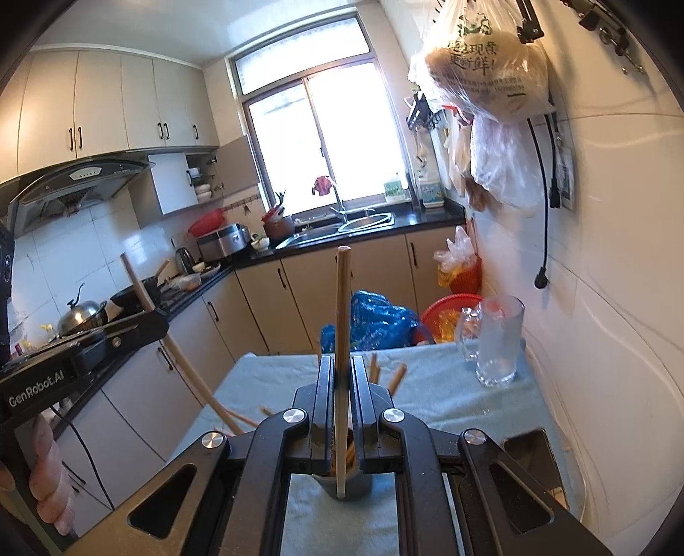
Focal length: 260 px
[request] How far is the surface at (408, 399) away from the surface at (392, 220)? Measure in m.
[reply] They're about 1.238 m apart.
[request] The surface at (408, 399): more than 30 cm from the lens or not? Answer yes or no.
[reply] Yes
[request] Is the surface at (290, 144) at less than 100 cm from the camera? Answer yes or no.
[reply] No
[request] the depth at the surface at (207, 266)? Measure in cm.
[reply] Its depth is about 164.3 cm.
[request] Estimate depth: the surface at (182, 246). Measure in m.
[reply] 1.797 m, roughly.
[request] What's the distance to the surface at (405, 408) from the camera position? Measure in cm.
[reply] Roughly 42.1 cm.
